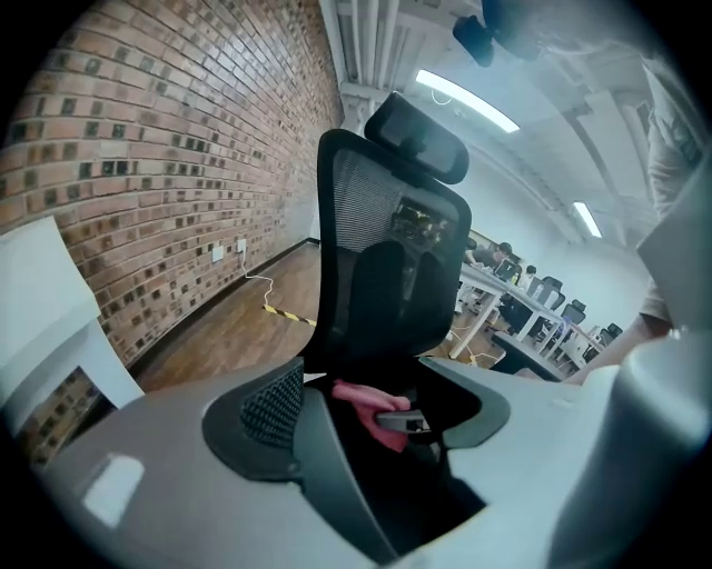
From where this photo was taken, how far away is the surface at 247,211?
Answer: Approx. 1.043 m.
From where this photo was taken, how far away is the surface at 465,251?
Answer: Approx. 0.485 m.
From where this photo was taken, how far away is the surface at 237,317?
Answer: Approx. 0.976 m.
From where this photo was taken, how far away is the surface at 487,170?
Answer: Approx. 2.224 m.
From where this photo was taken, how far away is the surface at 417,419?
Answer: Approx. 0.203 m.
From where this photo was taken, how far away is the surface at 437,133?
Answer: Approx. 0.369 m.
